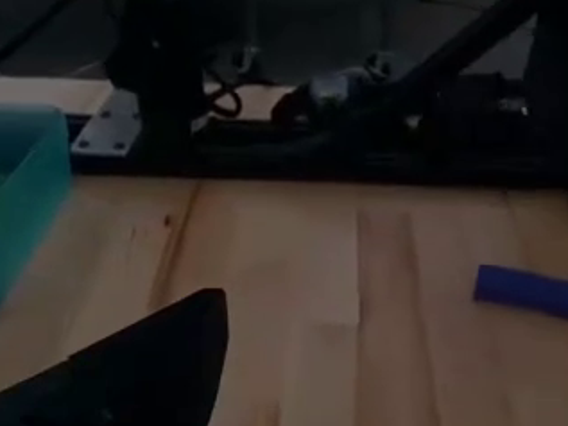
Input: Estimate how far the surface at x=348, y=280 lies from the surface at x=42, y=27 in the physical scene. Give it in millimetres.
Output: 3033
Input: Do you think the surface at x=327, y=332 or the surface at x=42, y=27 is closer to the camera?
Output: surface at x=327, y=332
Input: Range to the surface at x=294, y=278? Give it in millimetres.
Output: 429
